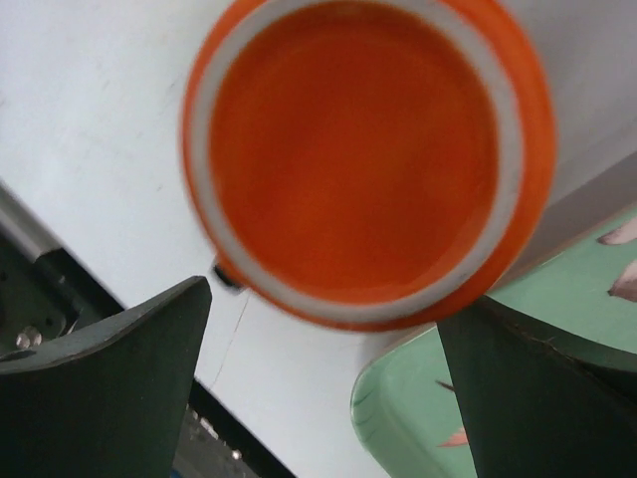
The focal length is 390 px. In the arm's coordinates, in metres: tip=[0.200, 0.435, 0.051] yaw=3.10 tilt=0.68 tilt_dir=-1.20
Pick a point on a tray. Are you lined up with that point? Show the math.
Tray: pixel (582, 291)
Going straight down, the gripper lands at: (342, 259)
Gap right in the picture ≈ 0.097 m
Gap up in the picture ≈ -0.002 m
Picture right, in the arm's axes = (cos(yaw), sin(yaw)) = (cos(3.10), sin(3.10)) = (-0.999, 0.042)
Picture up, in the arm's axes = (-sin(yaw), cos(yaw)) = (-0.042, -0.999)
Move = gap right * picture right + gap up * picture up = 0.097 * (-0.999, 0.042) + (-0.002) * (-0.042, -0.999) = (-0.097, 0.006) m
New position = tip + move = (0.200, 0.435) + (-0.097, 0.006) = (0.103, 0.441) m
Length of the move = sqrt((-0.097)^2 + 0.006^2) = 0.097 m
Lined up (within 0.02 m)? 0.097 >= 0.02, so no
